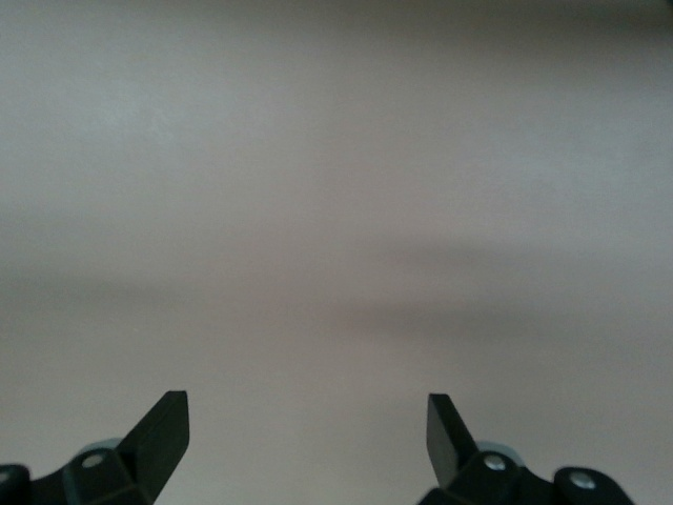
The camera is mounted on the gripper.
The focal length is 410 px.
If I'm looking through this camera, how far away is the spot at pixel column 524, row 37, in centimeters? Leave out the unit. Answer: 47.0
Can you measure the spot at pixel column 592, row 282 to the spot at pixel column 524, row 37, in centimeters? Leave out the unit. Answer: 31.8
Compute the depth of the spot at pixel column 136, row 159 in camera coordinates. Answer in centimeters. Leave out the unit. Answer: 48.3
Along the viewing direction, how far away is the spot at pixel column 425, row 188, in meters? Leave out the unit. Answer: 0.501
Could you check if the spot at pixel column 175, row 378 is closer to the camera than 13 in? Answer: Nope
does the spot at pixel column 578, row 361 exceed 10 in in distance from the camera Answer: Yep
